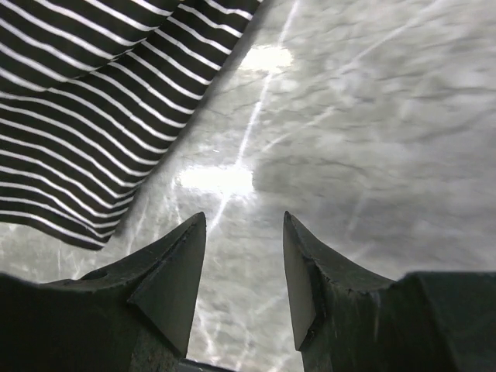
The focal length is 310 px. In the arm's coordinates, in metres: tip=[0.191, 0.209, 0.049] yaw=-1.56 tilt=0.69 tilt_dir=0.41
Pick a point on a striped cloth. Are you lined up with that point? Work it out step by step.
Striped cloth: pixel (105, 77)
Going straight down, the gripper lands at: (267, 198)
Error right in the image ≈ -0.093 m
Error up in the image ≈ 0.071 m
Image right, in the arm's axes = (cos(yaw), sin(yaw)) = (cos(-1.56), sin(-1.56)) = (0.011, -1.000)
Image up, in the arm's axes = (-sin(yaw), cos(yaw)) = (1.000, 0.011)
Move = error right · image right + error up · image up = -0.093 · (0.011, -1.000) + 0.071 · (1.000, 0.011) = (0.070, 0.094) m
New position = tip + move = (0.191, 0.209) + (0.070, 0.094) = (0.261, 0.303) m
Length of the move = √(0.070² + 0.094²) = 0.117 m
Lined up (within 0.02 m)? 0.117 ≥ 0.02, so no
